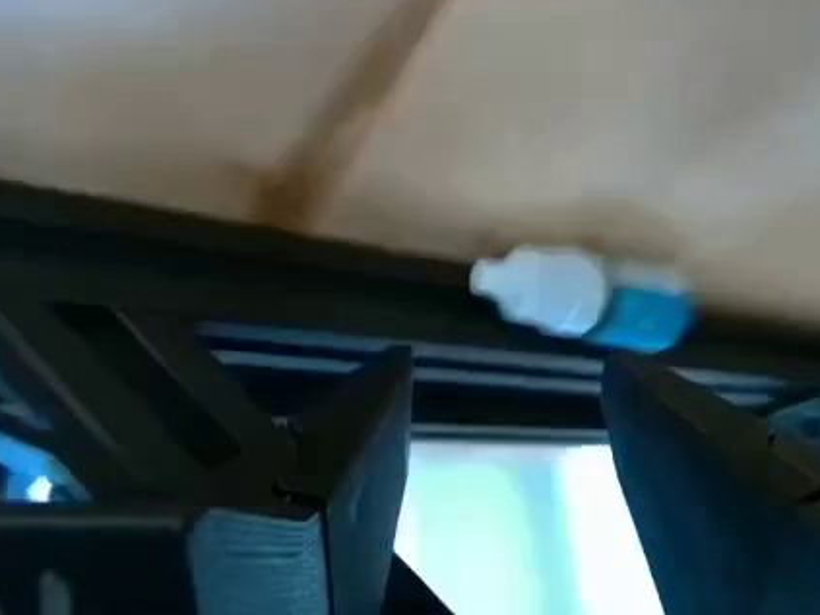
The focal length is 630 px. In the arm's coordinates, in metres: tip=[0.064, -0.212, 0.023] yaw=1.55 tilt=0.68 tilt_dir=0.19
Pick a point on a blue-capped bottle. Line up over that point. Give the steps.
Blue-capped bottle: at (584, 295)
Where the gripper would land: (482, 222)
Error right in the image ≈ 0.021 m
Error up in the image ≈ -0.018 m
Image right, in the arm's axes = (cos(yaw), sin(yaw)) = (cos(1.55), sin(1.55)) = (0.021, 1.000)
Image up, in the arm's axes = (-sin(yaw), cos(yaw)) = (-1.000, 0.021)
Move = error right · image right + error up · image up = 0.021 · (0.021, 1.000) + (-0.018) · (-1.000, 0.021) = (0.018, 0.021) m
New position = tip + move = (0.064, -0.212) + (0.018, 0.021) = (0.082, -0.191) m
Distance to move = √(0.018² + 0.021²) = 0.028 m
Already lined up (within 0.02 m)? 0.028 ≥ 0.02, so no
